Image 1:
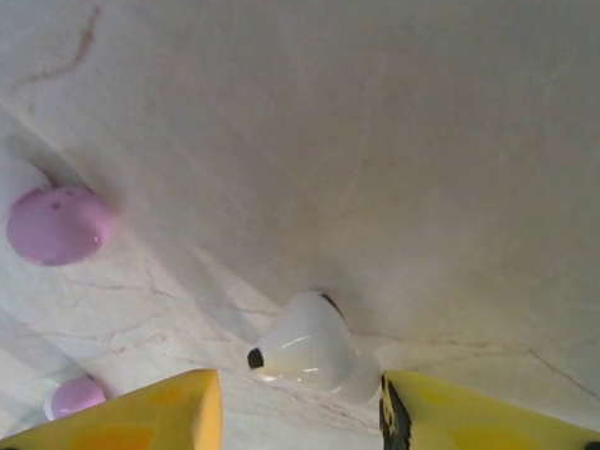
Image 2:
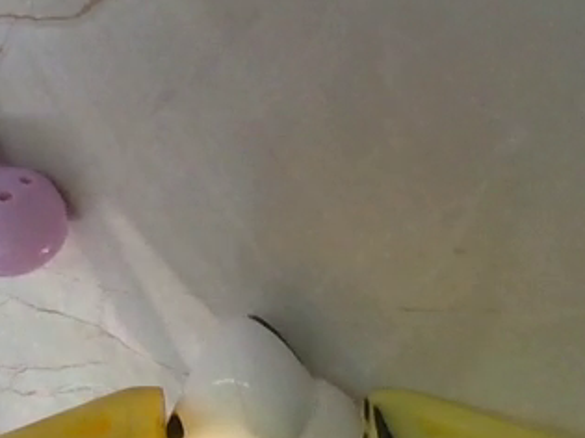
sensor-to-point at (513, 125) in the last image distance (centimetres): 6.7
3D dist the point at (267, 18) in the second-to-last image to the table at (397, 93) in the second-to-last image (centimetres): 2.0
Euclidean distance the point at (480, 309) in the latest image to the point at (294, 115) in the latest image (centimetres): 2.8
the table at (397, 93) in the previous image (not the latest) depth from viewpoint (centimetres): 6.5
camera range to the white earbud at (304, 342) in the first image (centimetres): 9.0
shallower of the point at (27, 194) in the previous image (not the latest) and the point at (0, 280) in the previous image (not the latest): point at (27, 194) in the previous image (not the latest)
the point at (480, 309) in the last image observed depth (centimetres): 8.0
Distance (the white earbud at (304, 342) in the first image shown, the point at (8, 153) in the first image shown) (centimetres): 7.4
